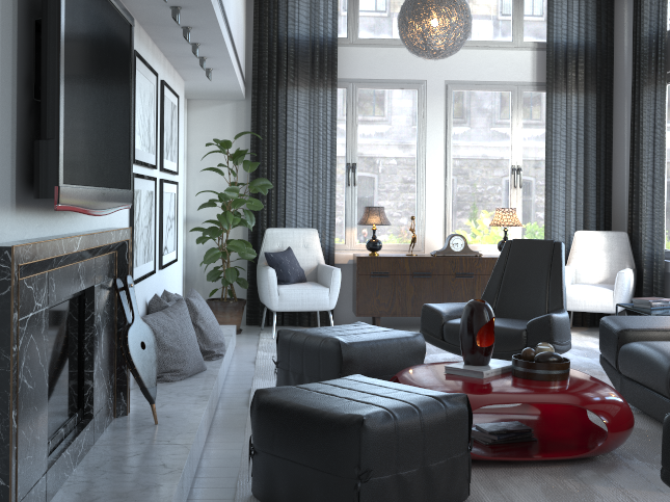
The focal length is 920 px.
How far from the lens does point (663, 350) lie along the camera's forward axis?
14.0ft

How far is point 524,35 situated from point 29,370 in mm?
6287

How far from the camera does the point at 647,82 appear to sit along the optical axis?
7230mm

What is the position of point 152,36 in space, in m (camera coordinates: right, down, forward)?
(-0.96, -1.12, 4.77)

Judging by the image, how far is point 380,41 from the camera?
773 cm

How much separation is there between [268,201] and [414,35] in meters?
2.15

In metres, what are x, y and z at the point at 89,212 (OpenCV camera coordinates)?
(-0.74, -0.12, 2.79)

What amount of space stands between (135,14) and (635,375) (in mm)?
2928

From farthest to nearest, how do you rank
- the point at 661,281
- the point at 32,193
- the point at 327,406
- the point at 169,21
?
the point at 661,281 → the point at 169,21 → the point at 327,406 → the point at 32,193

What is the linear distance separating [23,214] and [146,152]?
7.17 ft

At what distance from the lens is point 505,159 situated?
7.88m

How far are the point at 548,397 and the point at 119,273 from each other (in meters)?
1.77

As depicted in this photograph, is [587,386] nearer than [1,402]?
No

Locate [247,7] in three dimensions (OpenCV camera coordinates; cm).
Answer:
(-73, -204, 766)

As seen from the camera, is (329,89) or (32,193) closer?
(32,193)

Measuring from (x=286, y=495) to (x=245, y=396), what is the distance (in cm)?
189

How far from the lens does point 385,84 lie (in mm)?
7756

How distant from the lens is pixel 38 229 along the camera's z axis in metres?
2.65

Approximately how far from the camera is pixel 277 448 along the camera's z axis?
3086 millimetres

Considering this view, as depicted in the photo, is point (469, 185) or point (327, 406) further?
point (469, 185)

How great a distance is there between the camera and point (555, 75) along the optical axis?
25.3ft

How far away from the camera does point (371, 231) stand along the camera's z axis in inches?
309

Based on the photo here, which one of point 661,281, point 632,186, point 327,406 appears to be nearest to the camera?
point 327,406
